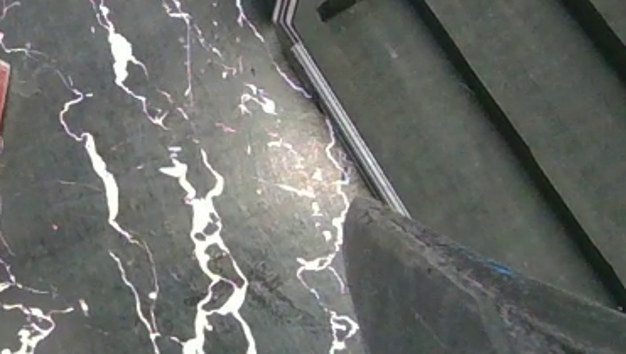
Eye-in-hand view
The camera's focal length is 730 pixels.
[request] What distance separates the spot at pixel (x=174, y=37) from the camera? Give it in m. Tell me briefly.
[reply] The estimated depth of the spot at pixel (x=174, y=37) from the camera is 0.378 m.
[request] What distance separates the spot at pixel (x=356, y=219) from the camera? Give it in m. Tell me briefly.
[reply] The estimated depth of the spot at pixel (x=356, y=219) from the camera is 0.151 m.
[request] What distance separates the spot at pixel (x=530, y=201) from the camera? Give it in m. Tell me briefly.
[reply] The estimated depth of the spot at pixel (x=530, y=201) from the camera is 0.331 m.
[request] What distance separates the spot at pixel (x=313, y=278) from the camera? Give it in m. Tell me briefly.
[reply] The estimated depth of the spot at pixel (x=313, y=278) from the camera is 0.363 m.
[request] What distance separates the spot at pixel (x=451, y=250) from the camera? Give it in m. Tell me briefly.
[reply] The estimated depth of the spot at pixel (x=451, y=250) from the camera is 0.123 m.
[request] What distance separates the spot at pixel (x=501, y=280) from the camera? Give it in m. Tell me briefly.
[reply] The estimated depth of the spot at pixel (x=501, y=280) from the camera is 0.108 m.
